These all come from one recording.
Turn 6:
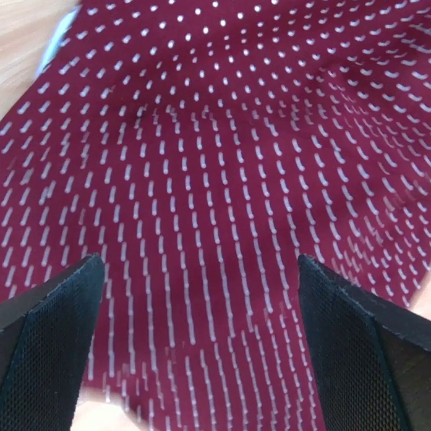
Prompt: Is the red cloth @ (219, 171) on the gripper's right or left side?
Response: right

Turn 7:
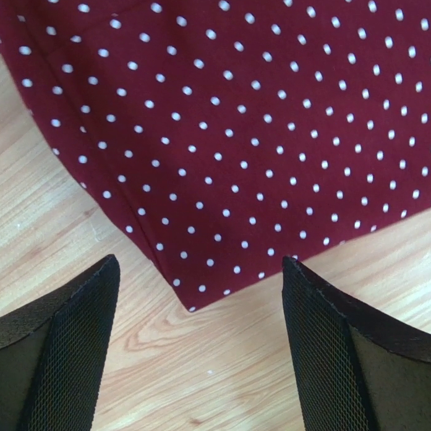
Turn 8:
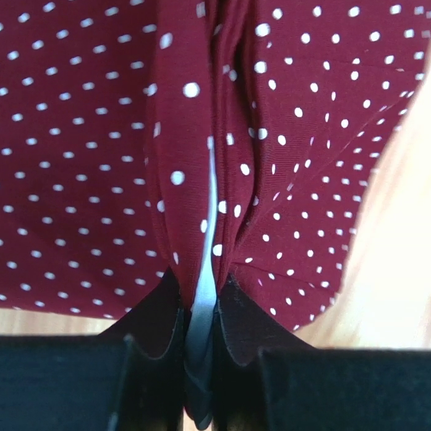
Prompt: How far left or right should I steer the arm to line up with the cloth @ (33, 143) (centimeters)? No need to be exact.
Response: left: 8cm

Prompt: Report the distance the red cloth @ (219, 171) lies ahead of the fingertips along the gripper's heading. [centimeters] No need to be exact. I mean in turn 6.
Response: 14cm

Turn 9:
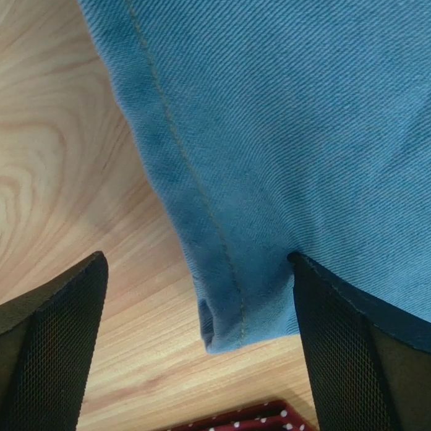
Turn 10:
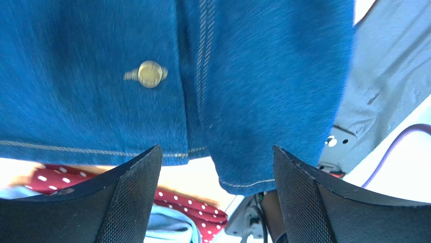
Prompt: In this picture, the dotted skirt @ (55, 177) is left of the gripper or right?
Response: left

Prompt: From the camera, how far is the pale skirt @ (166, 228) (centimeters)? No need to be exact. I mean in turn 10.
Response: 22cm

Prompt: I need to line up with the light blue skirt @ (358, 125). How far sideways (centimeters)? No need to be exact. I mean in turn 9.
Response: right: 5cm

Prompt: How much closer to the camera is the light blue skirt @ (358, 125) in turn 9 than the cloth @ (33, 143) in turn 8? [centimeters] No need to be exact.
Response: 7cm

